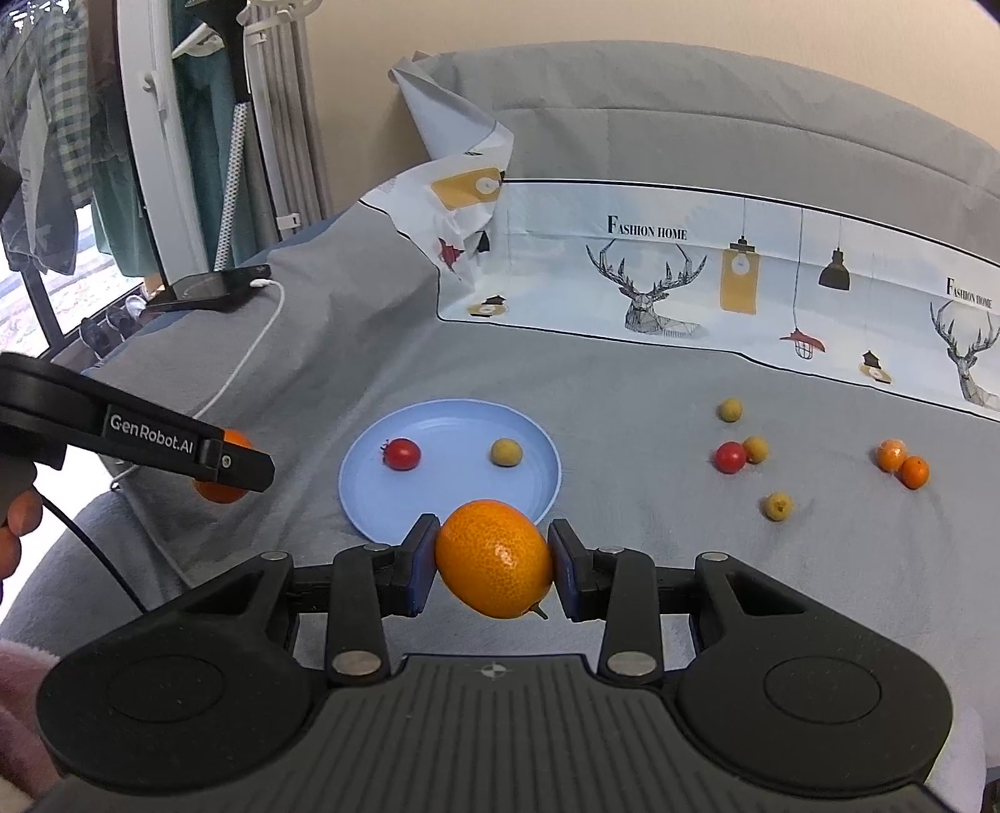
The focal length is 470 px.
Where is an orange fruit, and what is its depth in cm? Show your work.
Pixel: (491, 554)
Endpoints: (450, 515), (537, 602)
Size in pixels = √((537 - 450)² + (602 - 515)²) = 123 px
Real size ≈ 3.4 cm
Depth = focal length · real size / size in pixels = 470 · 3.4 / 123 = 13.0 cm
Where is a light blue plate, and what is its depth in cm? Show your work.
Pixel: (383, 501)
Endpoints: (338, 483), (557, 451)
Size in pixels = √((557 - 338)² + (483 - 451)²) = 221 px
Real size ≈ 20.0 cm
Depth = focal length · real size / size in pixels = 470 · 20.0 / 221 = 42.5 cm
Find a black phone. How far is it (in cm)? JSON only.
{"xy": [227, 289], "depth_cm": 39.2}
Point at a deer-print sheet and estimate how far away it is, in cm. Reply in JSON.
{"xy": [831, 294], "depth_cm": 58.5}
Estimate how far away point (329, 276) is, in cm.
47.4
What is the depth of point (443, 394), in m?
0.540
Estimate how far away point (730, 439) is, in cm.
45.8
